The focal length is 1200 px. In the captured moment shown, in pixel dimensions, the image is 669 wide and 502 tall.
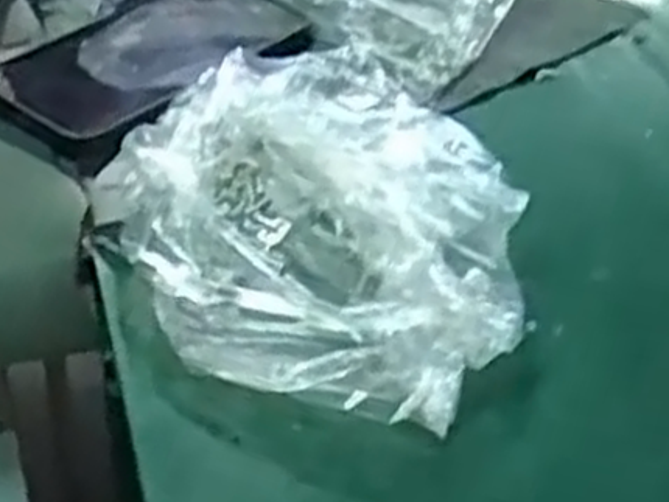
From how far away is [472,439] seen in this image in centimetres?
39.8

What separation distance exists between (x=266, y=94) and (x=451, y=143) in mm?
96

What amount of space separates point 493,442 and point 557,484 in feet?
0.085

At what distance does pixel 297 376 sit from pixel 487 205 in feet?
0.306

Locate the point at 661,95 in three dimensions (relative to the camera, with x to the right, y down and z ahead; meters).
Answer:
(0.162, -0.077, 0.592)

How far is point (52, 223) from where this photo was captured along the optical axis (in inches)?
18.51

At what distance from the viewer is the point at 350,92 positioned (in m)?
0.509

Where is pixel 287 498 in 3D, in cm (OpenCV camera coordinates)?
(-1.5, 7.6, 37.3)

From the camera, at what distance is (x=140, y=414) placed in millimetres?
404

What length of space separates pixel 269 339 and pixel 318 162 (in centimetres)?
9.0

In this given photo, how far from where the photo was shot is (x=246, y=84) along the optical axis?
0.515m

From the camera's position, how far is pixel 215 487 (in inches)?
14.82

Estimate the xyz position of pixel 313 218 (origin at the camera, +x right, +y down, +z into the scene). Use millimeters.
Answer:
(-8, -13, 464)

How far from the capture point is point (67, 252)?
460mm

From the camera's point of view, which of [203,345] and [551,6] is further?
[551,6]

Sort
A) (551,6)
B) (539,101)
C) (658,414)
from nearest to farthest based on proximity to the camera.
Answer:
(658,414) < (539,101) < (551,6)

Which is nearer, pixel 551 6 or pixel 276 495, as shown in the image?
pixel 276 495

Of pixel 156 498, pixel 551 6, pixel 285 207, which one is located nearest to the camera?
pixel 156 498

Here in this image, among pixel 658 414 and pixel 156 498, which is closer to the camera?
pixel 156 498

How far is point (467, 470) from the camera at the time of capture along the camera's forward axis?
0.388 metres

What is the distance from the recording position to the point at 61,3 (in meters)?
0.622

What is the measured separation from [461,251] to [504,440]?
2.92 inches

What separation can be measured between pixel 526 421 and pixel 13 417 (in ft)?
0.746
